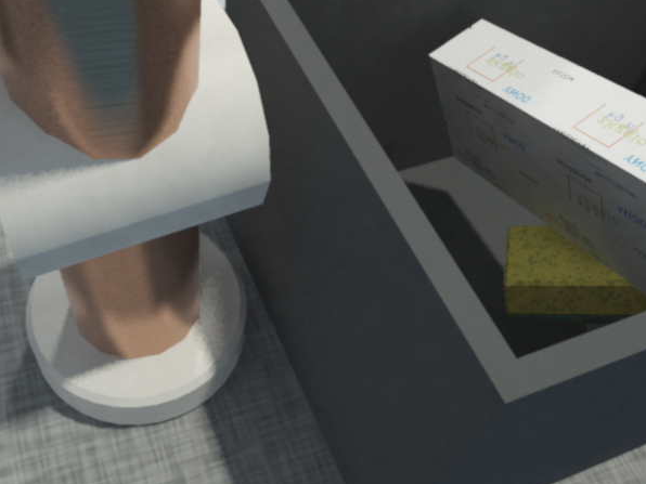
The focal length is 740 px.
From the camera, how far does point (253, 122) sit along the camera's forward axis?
30.7 cm

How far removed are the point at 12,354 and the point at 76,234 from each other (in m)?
0.207

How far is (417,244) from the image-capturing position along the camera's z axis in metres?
0.274

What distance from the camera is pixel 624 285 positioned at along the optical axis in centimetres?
41.0

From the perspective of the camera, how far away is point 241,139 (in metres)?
0.306

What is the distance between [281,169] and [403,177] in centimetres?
21.3

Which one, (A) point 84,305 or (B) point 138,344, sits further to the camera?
(B) point 138,344

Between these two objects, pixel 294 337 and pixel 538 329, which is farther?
pixel 538 329

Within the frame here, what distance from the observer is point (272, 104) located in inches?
14.59

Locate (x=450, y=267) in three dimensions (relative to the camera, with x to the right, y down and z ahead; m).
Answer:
(0.045, 0.009, 0.270)

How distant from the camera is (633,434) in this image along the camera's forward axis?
0.423 meters

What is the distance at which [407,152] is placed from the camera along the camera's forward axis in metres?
0.568

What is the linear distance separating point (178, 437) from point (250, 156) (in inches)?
8.29

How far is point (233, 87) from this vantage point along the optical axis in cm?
30.0

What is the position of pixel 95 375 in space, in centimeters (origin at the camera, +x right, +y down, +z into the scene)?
(-13.2, 7.8, 42.3)

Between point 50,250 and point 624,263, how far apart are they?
28.8 centimetres
